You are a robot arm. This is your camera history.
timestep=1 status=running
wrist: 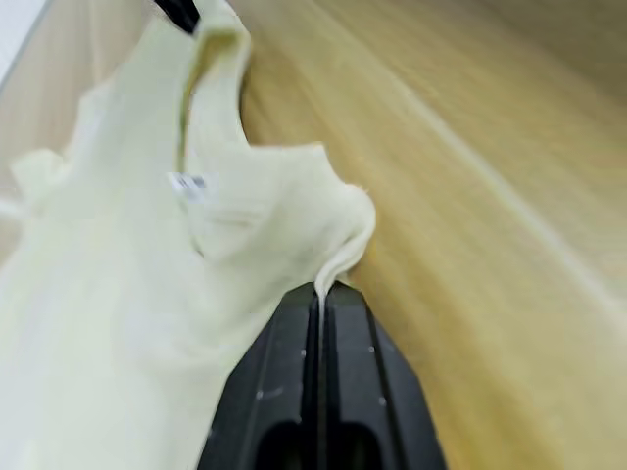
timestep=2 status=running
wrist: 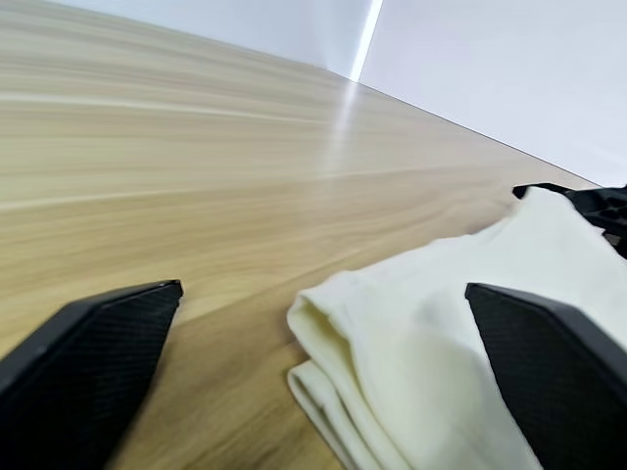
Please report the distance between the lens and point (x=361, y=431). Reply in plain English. The distance from the camera to point (x=361, y=431) is 81 mm.
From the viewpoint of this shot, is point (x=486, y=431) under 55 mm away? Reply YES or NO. NO.
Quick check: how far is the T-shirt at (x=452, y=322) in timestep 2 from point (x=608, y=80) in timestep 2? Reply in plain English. In the real scene, the T-shirt at (x=452, y=322) in timestep 2 and point (x=608, y=80) in timestep 2 are separated by 734 mm, point to point.
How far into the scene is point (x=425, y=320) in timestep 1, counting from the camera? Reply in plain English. Point (x=425, y=320) in timestep 1 lies at roughly 92 mm from the camera.
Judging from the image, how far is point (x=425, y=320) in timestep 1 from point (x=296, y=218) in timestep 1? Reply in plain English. In the real scene, point (x=425, y=320) in timestep 1 and point (x=296, y=218) in timestep 1 are separated by 54 mm, point to point.
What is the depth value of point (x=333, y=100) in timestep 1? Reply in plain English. The picture puts point (x=333, y=100) in timestep 1 at a depth of 139 mm.
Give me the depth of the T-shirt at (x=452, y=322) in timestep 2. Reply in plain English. The camera is separated from the T-shirt at (x=452, y=322) in timestep 2 by 108 mm.
